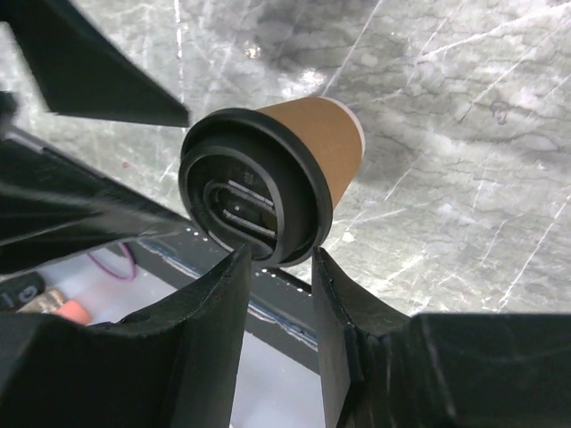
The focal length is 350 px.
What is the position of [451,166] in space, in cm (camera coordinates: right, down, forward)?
(9.8, -2.8, 21.5)

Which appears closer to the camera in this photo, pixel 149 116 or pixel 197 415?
pixel 197 415

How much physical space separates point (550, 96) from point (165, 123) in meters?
0.207

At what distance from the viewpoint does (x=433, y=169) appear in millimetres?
222

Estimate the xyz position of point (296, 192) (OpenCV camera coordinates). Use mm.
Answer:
(2, -9, 157)

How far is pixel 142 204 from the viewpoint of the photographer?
0.506 feet

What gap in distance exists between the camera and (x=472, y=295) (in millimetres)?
252

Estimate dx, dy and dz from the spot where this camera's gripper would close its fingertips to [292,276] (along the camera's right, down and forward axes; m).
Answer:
(0.005, 0.045, 0.195)

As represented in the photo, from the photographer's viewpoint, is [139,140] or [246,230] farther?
[139,140]

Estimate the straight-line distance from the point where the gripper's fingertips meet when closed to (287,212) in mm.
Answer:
19

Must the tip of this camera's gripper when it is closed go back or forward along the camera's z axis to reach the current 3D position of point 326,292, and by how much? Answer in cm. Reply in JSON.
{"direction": "back", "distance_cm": 5.5}

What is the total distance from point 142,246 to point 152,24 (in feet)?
0.906

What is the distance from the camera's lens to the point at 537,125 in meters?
0.182

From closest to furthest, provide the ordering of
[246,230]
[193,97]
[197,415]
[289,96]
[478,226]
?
[197,415]
[246,230]
[478,226]
[289,96]
[193,97]

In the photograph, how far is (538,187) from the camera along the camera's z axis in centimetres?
19.6

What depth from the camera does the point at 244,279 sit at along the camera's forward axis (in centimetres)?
13.9

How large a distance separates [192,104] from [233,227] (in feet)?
0.525

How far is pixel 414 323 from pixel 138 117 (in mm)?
202

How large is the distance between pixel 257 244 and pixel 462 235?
0.467 ft

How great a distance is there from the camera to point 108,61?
0.557 feet

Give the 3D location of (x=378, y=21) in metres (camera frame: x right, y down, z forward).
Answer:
(0.049, -0.107, 0.196)

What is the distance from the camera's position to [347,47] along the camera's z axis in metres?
0.211

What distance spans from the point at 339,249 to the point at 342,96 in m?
0.125

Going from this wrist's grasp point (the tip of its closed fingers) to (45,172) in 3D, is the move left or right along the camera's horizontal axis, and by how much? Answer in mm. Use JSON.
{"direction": "left", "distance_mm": 83}

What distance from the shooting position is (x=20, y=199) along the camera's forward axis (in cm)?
12.8

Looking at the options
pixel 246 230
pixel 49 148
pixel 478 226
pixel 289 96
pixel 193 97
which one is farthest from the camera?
pixel 49 148

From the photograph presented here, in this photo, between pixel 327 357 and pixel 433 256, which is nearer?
pixel 327 357
